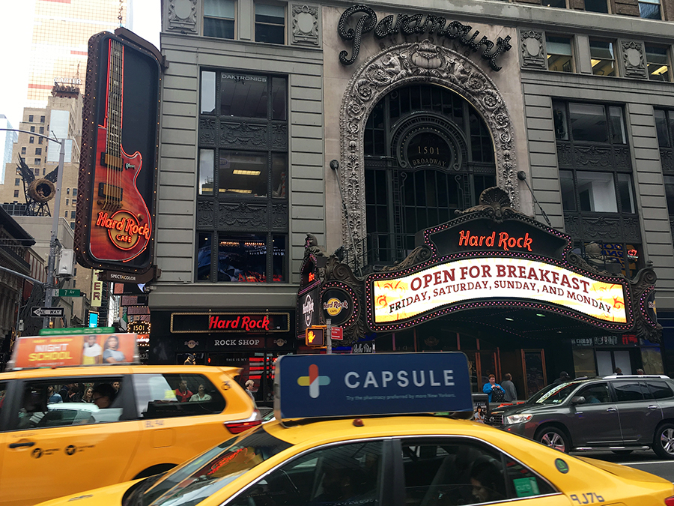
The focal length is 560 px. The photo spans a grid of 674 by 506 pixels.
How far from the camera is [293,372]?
445 cm

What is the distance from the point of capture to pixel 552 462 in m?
4.03

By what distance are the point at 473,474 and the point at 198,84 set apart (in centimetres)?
2121

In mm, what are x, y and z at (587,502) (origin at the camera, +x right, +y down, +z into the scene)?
(1746, 1738, 3906)

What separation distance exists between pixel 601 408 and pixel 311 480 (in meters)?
10.3

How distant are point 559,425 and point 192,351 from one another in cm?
1311

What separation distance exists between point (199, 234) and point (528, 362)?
14.6m

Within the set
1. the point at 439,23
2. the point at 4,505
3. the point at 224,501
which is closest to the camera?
the point at 224,501

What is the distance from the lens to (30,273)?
58625 mm

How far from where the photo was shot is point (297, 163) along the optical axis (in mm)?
22547

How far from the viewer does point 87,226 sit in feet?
62.0

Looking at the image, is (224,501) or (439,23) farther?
(439,23)

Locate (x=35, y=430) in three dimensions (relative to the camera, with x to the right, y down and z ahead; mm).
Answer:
(-3382, 1992, 6289)

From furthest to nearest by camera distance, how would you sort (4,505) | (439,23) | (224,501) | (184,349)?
(439,23) → (184,349) → (4,505) → (224,501)

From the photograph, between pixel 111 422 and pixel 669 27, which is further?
pixel 669 27

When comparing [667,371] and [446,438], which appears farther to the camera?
[667,371]

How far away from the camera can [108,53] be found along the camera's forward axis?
20.3 m

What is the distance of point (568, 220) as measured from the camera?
24.8m

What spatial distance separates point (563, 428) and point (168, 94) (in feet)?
59.6

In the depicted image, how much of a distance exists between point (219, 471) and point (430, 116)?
22169 millimetres

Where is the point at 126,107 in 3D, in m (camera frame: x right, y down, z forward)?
(-7.74, -5.35, 20.64)

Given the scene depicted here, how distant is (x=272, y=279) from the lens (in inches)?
855

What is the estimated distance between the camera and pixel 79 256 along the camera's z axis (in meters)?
18.9
